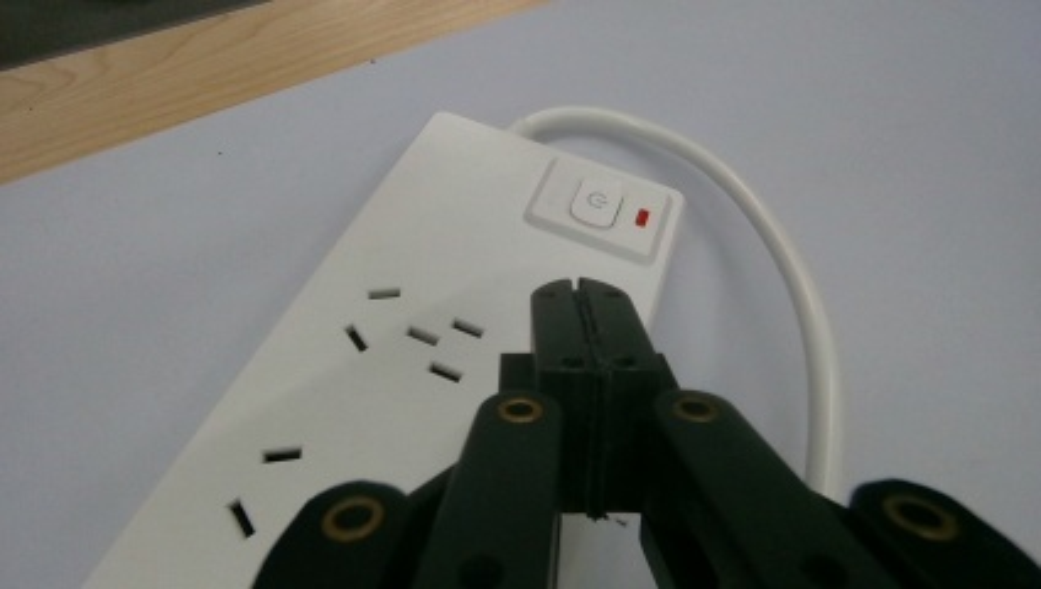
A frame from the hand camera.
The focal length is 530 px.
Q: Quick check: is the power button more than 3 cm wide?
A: no
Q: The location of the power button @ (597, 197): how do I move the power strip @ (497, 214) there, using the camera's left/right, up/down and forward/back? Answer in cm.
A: right: 2.9 cm; up: 0.6 cm; forward: 0.4 cm
